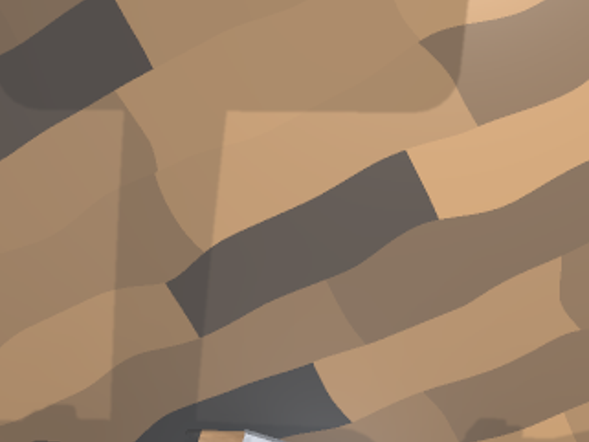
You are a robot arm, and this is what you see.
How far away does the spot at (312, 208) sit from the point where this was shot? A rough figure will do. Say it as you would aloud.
twelve centimetres
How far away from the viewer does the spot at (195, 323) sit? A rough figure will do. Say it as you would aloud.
thirteen centimetres
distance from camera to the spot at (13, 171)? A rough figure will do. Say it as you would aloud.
twelve centimetres
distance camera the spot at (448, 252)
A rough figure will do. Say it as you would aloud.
twelve centimetres
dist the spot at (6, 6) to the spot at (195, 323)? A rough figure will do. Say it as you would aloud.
six centimetres
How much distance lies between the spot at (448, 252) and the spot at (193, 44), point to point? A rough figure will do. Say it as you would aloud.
six centimetres
